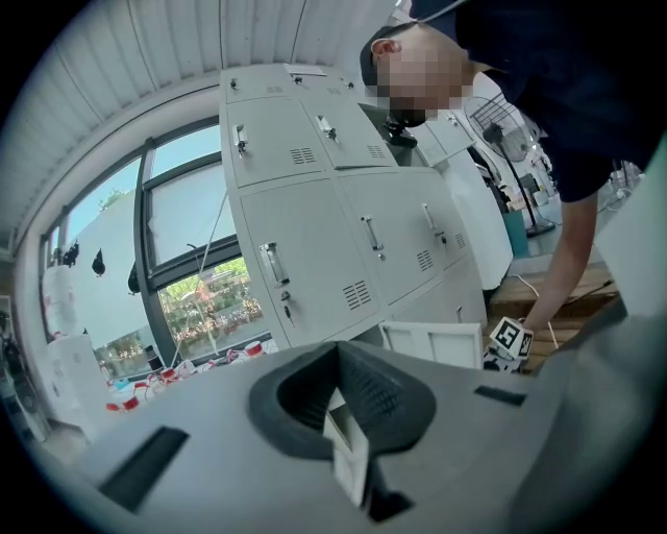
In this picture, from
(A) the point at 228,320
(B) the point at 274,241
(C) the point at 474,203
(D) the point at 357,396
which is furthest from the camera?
(A) the point at 228,320

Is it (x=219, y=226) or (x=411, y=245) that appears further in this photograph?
(x=219, y=226)

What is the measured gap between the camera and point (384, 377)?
64mm

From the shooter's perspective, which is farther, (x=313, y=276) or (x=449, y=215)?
(x=449, y=215)

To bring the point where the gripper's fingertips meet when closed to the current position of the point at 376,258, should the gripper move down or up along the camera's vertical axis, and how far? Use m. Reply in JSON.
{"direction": "up", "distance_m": 0.073}

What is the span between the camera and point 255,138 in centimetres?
38.1

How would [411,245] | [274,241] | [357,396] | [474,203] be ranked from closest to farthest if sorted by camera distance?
[357,396] < [274,241] < [411,245] < [474,203]

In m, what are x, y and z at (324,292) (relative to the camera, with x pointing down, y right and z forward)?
(0.068, -0.022, 0.382)

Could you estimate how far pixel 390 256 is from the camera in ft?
1.492

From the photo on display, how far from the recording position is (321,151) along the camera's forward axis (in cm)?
43.9

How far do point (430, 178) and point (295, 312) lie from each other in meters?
0.767

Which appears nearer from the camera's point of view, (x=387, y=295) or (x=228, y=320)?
(x=387, y=295)

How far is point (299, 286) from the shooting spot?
36.6 centimetres

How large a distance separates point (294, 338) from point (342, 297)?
154mm

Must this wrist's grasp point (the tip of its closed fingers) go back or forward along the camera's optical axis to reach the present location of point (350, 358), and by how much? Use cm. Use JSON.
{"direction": "back", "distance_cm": 2.1}

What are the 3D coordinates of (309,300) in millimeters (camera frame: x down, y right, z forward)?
(86, -59, 367)

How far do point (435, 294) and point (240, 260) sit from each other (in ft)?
3.719

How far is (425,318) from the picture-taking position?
1.528 feet

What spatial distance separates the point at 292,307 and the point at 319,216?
24.2 cm

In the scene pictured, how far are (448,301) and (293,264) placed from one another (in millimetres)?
572

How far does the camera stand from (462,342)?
0.269 metres

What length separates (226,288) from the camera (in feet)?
3.094

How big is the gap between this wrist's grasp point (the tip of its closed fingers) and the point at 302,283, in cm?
27.2

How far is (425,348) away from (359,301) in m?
0.215

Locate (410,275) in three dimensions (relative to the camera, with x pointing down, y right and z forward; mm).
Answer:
(35, 243, 468)

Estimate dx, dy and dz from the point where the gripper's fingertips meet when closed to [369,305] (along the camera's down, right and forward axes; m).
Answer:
(0.056, 0.090, 0.302)

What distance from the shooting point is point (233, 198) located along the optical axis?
34.4cm
